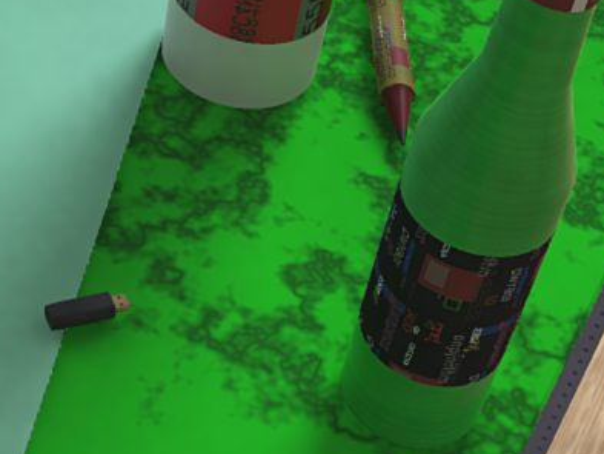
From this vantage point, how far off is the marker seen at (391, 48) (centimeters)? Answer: About 81.2 cm
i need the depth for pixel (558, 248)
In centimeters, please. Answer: About 76.2 cm
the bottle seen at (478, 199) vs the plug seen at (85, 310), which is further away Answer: The plug
